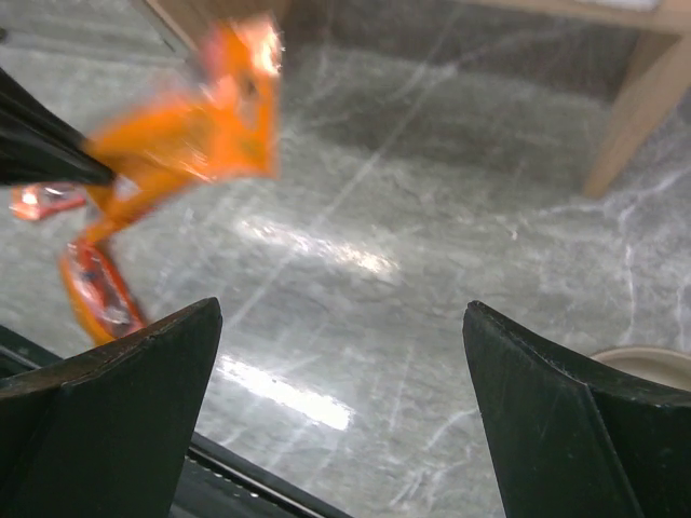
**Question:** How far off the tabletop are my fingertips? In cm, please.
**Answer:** 24.8 cm

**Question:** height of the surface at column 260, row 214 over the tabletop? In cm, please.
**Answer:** 0.0 cm

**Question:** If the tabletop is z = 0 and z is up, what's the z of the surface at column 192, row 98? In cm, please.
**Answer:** 26.7 cm

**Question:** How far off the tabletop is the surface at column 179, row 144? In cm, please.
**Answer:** 26.0 cm

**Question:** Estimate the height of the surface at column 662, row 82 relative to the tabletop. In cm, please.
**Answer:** 16.6 cm

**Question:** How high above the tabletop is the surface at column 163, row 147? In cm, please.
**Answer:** 25.8 cm

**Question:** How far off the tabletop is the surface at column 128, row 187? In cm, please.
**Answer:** 23.3 cm

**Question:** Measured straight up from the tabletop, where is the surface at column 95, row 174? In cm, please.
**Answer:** 23.5 cm

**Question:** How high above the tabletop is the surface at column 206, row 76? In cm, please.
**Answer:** 26.7 cm

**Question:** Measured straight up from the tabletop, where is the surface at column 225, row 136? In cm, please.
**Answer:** 26.6 cm

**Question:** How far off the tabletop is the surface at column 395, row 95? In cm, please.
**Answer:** 0.0 cm

